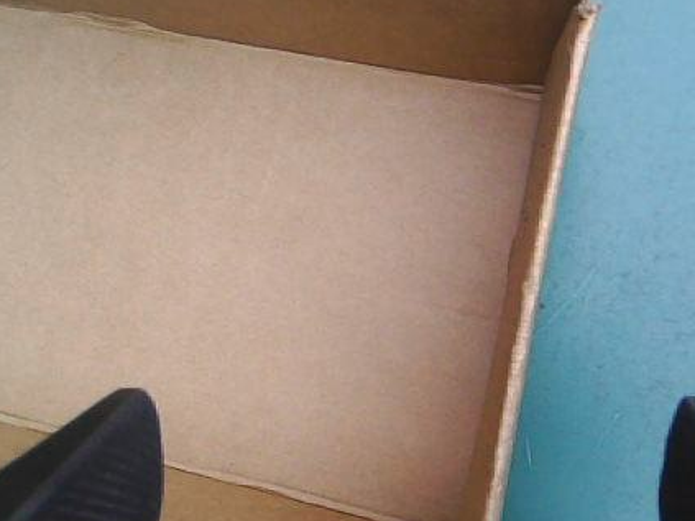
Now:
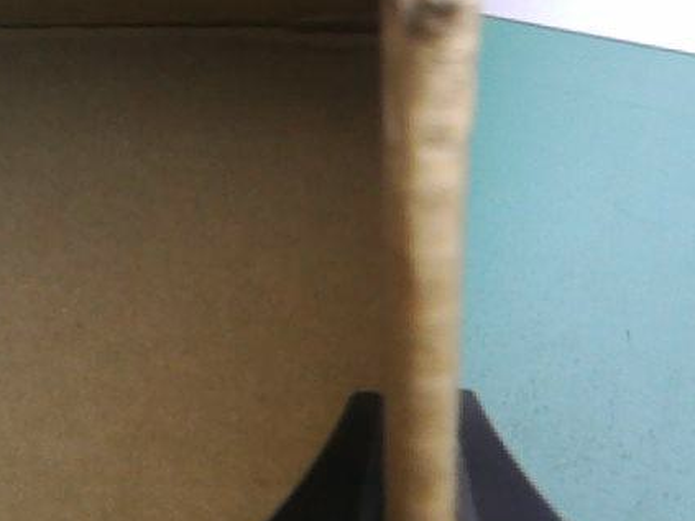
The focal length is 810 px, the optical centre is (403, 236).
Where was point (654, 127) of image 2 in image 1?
out of view
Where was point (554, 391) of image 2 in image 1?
[686, 229]
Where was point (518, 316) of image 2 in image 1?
[643, 111]
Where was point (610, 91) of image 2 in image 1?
out of view
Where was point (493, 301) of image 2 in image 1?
[607, 87]
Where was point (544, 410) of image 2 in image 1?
[669, 255]
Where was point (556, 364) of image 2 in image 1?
[693, 187]
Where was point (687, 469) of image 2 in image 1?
out of view
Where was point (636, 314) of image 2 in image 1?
out of view
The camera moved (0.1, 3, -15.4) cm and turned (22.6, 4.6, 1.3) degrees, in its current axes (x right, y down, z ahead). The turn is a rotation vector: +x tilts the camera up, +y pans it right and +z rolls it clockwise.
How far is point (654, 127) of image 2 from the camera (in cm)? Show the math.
Same point in image 1: out of view, so can't triangulate
Depth by eye ≈ 53.1 cm
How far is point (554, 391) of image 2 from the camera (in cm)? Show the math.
Same point in image 1: (686, 229)
Lens distortion: small
Without the rotation = (686, 229) rotated by (-22.6, -4.6, -1.3) degrees = (636, 555)
Shift in y = 555 − 391 = 164 px
Pixels from centre = 555 − 236 = 319 px
Depth = (focal length × move down − pixels from centre × move ahead) ÷ shift = (810 × 3 − 319 × (-15.4)) ÷ 164 = (2430 − (-4912.6)) ÷ 164 = 7342.6 ÷ 164 = 44.8 cm
